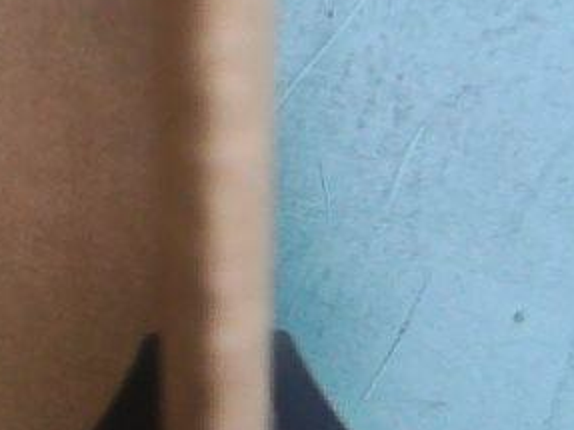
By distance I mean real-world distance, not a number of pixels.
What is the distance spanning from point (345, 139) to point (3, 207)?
0.171 metres

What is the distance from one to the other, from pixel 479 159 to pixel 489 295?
44mm

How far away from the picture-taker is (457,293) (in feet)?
1.087

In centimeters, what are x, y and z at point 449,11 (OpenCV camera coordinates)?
(5.4, -6.8, 33.1)

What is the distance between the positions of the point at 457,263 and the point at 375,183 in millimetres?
37

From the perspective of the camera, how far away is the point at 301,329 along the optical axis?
32.9cm

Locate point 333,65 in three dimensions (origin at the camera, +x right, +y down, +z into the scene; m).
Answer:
(0.015, -0.050, 0.329)

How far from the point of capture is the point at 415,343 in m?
0.330

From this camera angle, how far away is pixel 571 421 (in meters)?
0.333

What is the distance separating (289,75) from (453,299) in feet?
0.298

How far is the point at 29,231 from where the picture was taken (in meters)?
0.176

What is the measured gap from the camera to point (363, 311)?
0.330 metres

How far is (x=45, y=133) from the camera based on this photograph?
17.2 centimetres

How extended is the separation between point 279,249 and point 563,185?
0.095 meters

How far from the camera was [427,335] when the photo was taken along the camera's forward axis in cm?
33.1

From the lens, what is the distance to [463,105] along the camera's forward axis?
0.331m

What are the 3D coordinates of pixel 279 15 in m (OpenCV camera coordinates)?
(-0.003, -0.067, 0.328)

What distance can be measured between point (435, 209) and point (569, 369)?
6.6 centimetres
